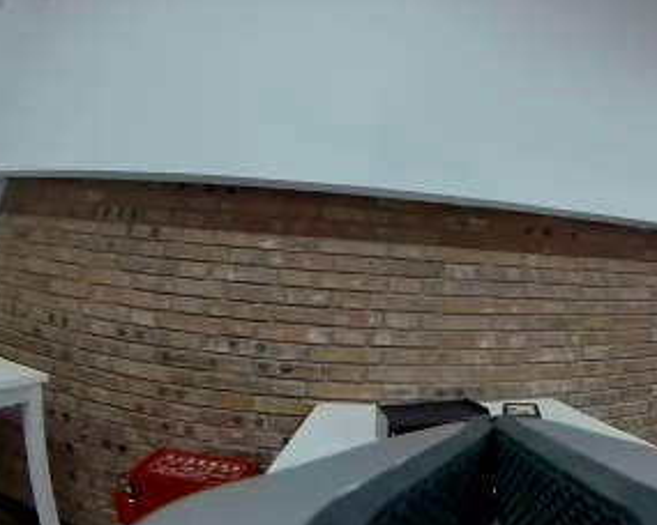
Which is the more faraway one, the surface at (x=185, y=316) or the surface at (x=478, y=141)?
[1] the surface at (x=478, y=141)
[2] the surface at (x=185, y=316)
2
Give me the depth of the surface at (x=586, y=206).
[1] 483 millimetres
[2] 1813 millimetres
[3] 936 millimetres
[4] 3513 millimetres
3
Measure how far the surface at (x=185, y=316) and the surface at (x=496, y=341) are from each other.
[1] 1040 millimetres
[2] 2263 millimetres
1
Find the distance between the surface at (x=496, y=341) and the camera.
[1] 2173 millimetres
[2] 1057 millimetres
2
Judge whether the surface at (x=561, y=42) lies more than 1900 millimetres away from the camera.
[1] No
[2] Yes
1
